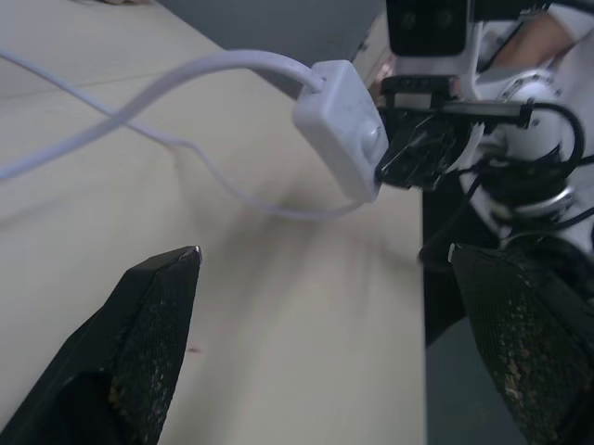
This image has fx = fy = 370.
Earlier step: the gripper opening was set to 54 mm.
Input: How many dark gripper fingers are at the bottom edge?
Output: There are two dark gripper fingers.
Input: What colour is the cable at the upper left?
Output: white
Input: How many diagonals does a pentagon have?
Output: A pentagon has five diagonals.
Input: The spot at pixel <558, 362> is less than 80 millimetres from camera, true?
Output: yep
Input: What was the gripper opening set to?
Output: The gripper opening was set to 54 mm.
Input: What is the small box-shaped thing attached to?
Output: a cable
